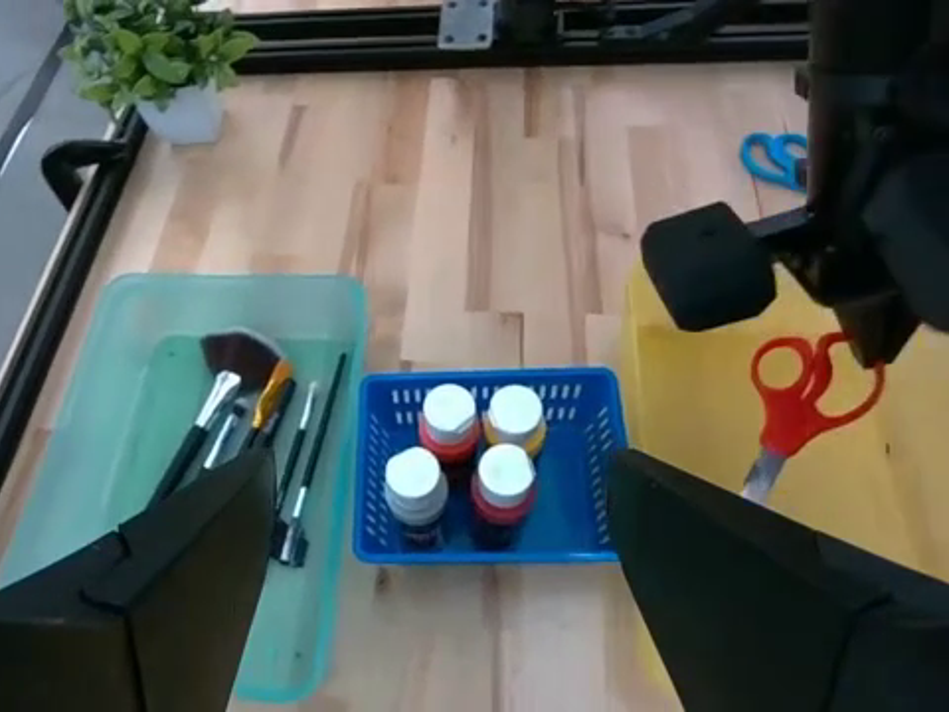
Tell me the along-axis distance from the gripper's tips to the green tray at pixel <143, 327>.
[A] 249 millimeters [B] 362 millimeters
B
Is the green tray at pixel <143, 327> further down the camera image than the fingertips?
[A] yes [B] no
B
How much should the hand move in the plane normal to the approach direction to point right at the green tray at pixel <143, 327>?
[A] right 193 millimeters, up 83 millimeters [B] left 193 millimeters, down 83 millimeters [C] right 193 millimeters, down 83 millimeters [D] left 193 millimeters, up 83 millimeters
B
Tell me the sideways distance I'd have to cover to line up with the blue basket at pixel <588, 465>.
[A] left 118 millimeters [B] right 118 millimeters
B
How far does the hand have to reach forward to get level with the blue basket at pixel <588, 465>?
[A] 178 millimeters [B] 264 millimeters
B
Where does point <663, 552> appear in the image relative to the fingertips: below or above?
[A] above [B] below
B
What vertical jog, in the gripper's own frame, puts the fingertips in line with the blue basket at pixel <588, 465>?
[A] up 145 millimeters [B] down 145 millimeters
B
